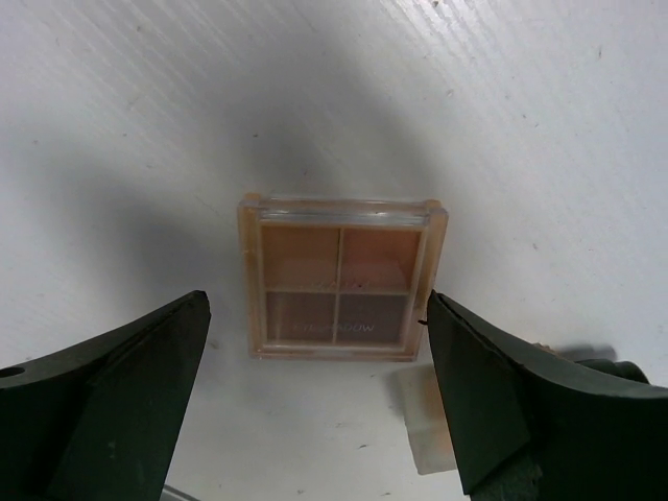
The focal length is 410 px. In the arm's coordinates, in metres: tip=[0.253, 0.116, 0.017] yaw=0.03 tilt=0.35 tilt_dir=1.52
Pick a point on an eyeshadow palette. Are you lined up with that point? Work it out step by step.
Eyeshadow palette: pixel (341, 270)
Where the gripper would land: (317, 293)
Error right in the image ≈ 0.009 m
Error up in the image ≈ 0.010 m
Image right, in the arm's axes = (cos(yaw), sin(yaw)) = (cos(0.03), sin(0.03)) = (1.000, 0.030)
Image up, in the arm's axes = (-sin(yaw), cos(yaw)) = (-0.030, 1.000)
Move = error right · image right + error up · image up = 0.009 · (1.000, 0.030) + 0.010 · (-0.030, 1.000) = (0.009, 0.010) m
New position = tip + move = (0.253, 0.116) + (0.009, 0.010) = (0.262, 0.126) m
Length of the move = √(0.009² + 0.010²) = 0.013 m
Lined up (within 0.02 m)? 0.013 < 0.02, so yes
